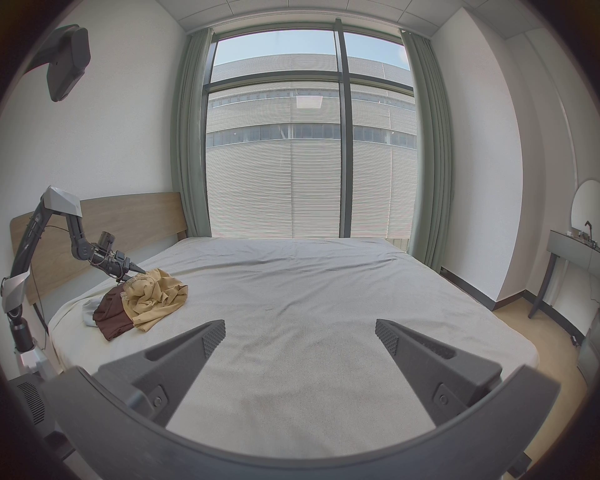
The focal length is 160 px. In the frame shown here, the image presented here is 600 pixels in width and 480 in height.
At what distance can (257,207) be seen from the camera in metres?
1.56

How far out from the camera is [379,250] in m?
1.12

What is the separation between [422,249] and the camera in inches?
53.78

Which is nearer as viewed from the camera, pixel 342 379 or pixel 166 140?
pixel 342 379

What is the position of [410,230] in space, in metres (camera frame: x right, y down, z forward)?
(1.138, -0.096, 1.475)

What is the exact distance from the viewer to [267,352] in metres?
0.37

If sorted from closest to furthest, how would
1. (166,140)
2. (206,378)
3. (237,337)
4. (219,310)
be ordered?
(206,378), (237,337), (219,310), (166,140)

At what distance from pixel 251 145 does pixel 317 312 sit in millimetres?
1561

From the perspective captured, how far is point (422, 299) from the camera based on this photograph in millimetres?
527

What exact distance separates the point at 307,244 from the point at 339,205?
57.6 cm

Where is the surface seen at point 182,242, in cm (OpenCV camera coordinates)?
(-109.5, 2.4, 131.4)

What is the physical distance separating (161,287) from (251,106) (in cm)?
171.8

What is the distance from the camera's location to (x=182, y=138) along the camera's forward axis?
3.889 feet

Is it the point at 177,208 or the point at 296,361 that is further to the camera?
the point at 177,208

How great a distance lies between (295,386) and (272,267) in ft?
2.07

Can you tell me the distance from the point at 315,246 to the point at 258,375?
98.3 centimetres

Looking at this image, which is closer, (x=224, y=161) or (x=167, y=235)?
(x=167, y=235)

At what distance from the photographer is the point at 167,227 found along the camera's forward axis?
1217 mm

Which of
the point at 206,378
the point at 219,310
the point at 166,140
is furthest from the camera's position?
the point at 166,140

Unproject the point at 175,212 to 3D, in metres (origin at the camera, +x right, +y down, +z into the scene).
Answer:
(-1.197, -0.268, 1.328)

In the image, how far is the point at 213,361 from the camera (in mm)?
328

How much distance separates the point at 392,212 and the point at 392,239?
10.54 inches

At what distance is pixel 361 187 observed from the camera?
1.40 meters
